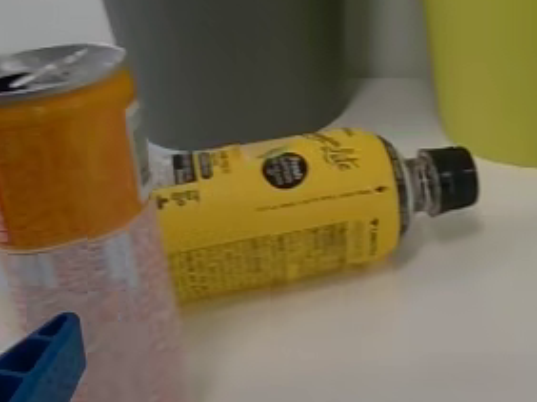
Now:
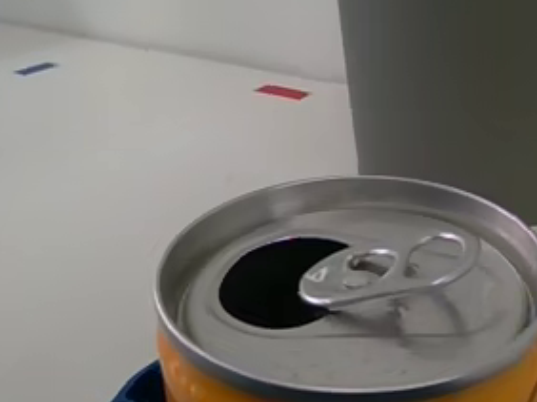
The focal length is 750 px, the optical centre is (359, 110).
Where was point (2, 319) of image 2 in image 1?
out of view
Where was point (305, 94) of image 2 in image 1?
hidden
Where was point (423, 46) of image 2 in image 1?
[167, 17]
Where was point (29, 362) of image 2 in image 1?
out of view
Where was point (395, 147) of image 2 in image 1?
[160, 101]
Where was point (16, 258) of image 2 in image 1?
out of view
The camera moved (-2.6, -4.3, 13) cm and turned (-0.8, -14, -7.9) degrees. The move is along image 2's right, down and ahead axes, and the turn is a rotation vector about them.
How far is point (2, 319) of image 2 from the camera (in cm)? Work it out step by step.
Match in image 1: out of view, so can't triangulate
Estimated depth ≈ 32.2 cm
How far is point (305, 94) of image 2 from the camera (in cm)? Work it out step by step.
Match in image 1: hidden, so can't triangulate
Estimated depth ≈ 61.0 cm
